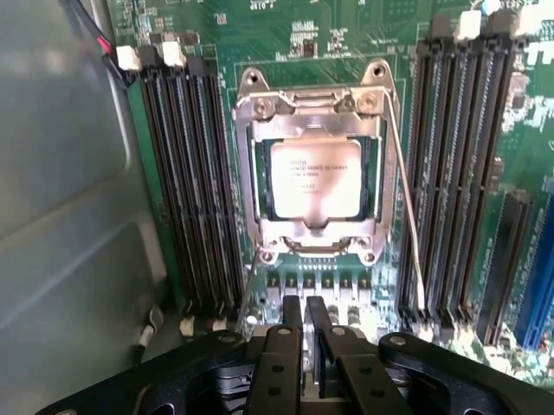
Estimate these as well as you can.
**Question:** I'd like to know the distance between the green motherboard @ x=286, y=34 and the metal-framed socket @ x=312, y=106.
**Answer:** approximately 1.3 in

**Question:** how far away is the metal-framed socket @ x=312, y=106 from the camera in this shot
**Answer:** approximately 6.0 in

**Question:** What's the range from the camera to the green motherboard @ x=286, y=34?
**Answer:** approximately 5.8 in

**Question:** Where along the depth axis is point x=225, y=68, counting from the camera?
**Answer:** approximately 6.1 in

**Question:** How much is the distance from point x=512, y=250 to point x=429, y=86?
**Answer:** approximately 3.6 in

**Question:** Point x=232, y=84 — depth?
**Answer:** approximately 6.2 in

